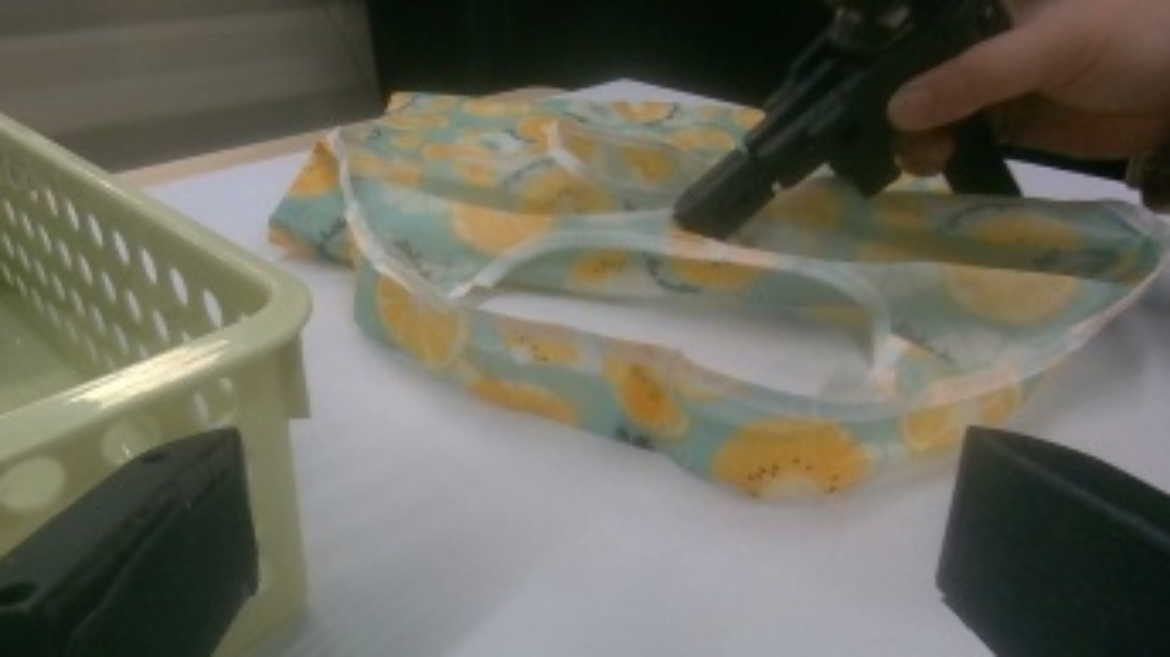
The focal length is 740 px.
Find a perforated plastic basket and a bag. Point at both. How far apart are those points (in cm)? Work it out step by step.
Perforated plastic basket: at (137, 331), depth: about 19.3 cm
Bag: at (474, 195), depth: about 34.0 cm
Gap across the image: about 11.1 cm
Depth gap = 34.0 - 19.3 = 14.7 cm
Distance = sqrt(gap across the image^2 + depth gap^2) = sqrt(11.1^2 + 14.7^2) = 18.4 cm
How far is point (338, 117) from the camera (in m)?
1.78
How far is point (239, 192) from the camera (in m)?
0.40
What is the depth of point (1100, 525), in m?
0.07
